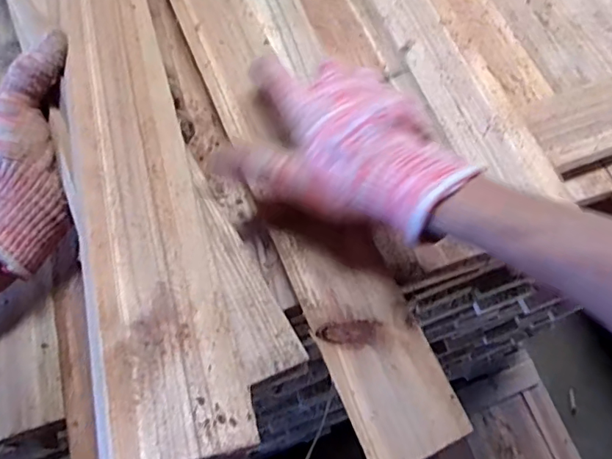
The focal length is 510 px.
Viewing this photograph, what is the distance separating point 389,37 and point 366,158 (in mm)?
192

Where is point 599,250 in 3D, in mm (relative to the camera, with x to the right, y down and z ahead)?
(151, 11, 250)

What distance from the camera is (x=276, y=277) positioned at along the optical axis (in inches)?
14.40

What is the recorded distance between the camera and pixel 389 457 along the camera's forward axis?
294mm

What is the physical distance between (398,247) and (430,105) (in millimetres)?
124

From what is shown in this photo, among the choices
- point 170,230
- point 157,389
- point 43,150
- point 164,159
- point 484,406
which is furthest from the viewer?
point 484,406

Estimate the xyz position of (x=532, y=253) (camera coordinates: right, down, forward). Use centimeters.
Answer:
(12.0, 1.3, 26.2)

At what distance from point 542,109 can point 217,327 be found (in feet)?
1.038

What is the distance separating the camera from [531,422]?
1319 mm

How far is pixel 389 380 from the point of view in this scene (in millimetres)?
308

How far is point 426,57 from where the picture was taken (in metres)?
0.419

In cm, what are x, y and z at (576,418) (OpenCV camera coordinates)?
(96.8, 67.5, 178.2)

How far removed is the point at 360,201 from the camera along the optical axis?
0.952 ft

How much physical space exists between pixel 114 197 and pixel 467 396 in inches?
51.22

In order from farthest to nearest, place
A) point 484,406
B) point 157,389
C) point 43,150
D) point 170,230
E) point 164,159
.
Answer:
point 484,406
point 43,150
point 164,159
point 170,230
point 157,389

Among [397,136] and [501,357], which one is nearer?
[397,136]

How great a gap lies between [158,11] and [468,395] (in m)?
1.246

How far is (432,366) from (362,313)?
5.3 centimetres

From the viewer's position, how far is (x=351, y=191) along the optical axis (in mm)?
293

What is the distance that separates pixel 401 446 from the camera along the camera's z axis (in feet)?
0.969

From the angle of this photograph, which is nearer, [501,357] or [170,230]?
[170,230]

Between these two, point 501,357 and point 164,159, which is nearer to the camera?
point 164,159

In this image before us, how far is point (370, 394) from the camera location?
0.307 m
